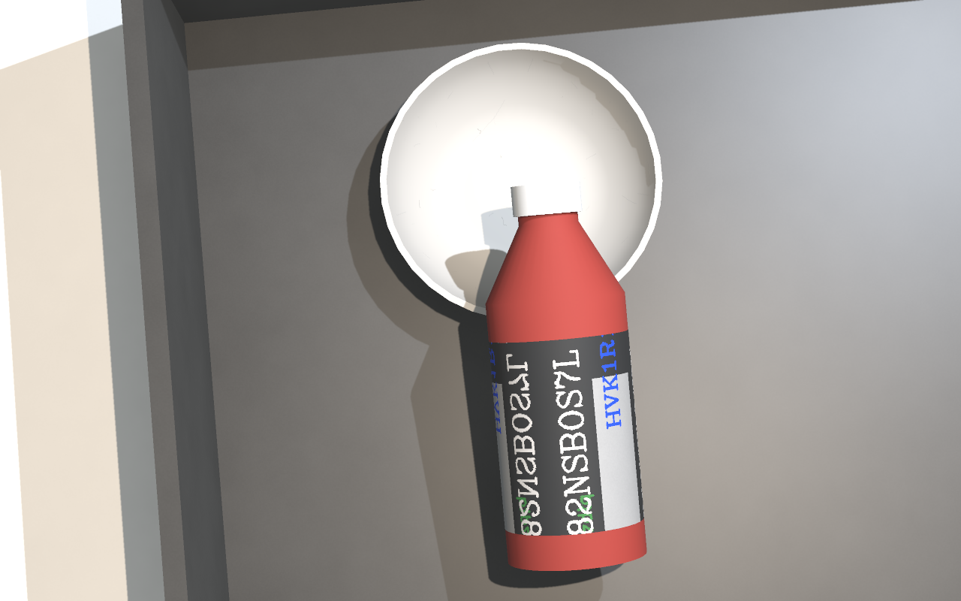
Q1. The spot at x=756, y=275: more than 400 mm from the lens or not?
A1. Yes.

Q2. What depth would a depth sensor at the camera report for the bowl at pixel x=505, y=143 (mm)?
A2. 857 mm.

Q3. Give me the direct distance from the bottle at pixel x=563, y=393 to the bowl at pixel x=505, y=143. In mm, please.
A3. 153 mm.

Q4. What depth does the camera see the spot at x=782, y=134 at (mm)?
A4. 862 mm.

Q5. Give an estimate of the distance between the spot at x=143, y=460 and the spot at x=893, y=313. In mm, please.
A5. 358 mm.

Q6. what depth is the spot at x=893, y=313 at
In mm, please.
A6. 850 mm.

